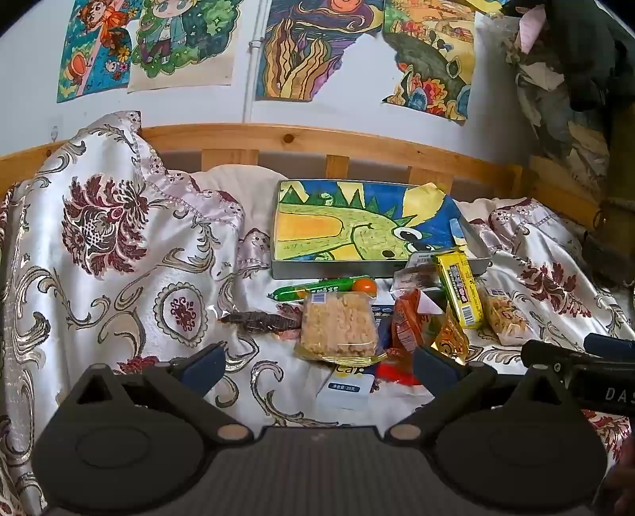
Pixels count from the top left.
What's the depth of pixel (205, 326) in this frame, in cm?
About 29.0 cm
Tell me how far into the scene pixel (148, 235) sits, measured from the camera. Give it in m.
About 0.364 m
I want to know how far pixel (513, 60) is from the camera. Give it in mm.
About 448 mm
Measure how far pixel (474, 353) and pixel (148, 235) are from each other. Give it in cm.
About 44.3 cm
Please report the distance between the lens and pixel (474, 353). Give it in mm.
About 281 mm
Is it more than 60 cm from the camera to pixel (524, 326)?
No
